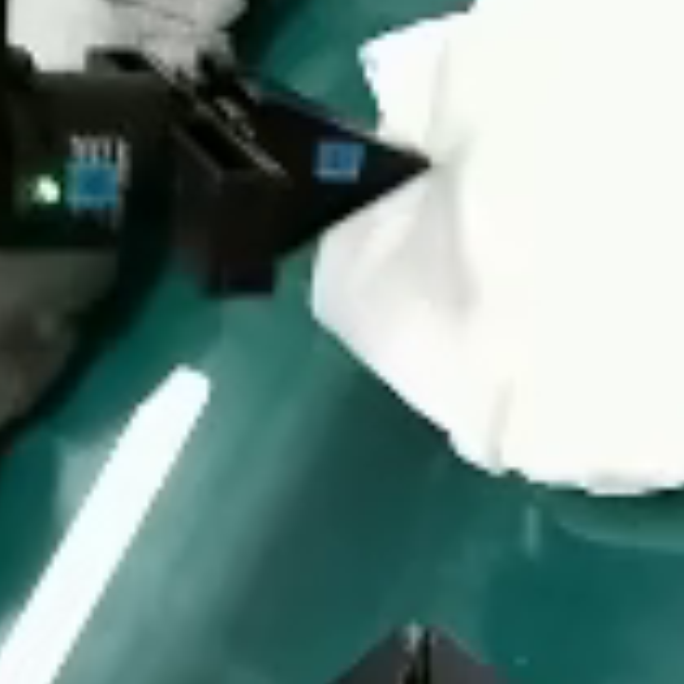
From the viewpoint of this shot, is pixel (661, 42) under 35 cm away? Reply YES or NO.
NO

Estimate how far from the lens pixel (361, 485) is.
Somewhere near 57 cm.

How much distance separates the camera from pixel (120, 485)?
About 65 cm from the camera.

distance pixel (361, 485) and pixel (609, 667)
It's about 13 cm.

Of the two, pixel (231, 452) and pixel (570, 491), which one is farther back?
Pixel (231, 452) is the more distant one.

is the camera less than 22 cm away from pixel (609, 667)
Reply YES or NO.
NO

